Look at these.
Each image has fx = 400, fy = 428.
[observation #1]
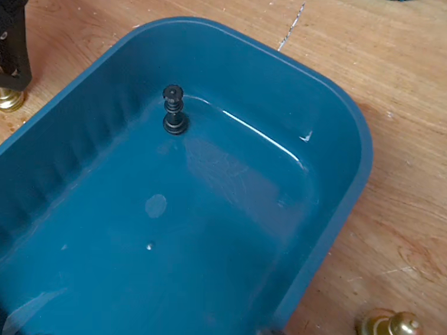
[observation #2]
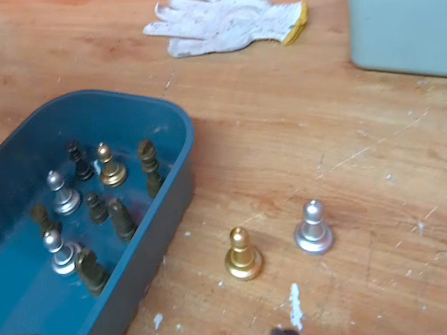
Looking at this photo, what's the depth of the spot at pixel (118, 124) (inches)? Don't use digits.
fourteen inches
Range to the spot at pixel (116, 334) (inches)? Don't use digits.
ten inches
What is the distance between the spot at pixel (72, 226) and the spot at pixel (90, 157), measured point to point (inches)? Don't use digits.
three inches
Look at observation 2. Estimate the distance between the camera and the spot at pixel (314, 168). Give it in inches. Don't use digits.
fourteen inches
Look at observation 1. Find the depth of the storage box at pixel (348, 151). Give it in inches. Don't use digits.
nine inches
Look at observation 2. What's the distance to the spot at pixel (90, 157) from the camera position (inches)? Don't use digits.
fifteen inches
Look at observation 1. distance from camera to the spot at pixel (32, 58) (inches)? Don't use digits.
thirteen inches
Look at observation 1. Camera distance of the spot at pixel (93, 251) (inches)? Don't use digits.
ten inches
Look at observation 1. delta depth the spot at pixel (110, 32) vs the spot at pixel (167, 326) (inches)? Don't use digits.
five inches
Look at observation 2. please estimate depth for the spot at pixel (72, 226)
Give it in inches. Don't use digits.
thirteen inches
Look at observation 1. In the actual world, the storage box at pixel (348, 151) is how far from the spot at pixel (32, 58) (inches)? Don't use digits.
eleven inches
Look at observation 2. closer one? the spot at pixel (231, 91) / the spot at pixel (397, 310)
the spot at pixel (397, 310)
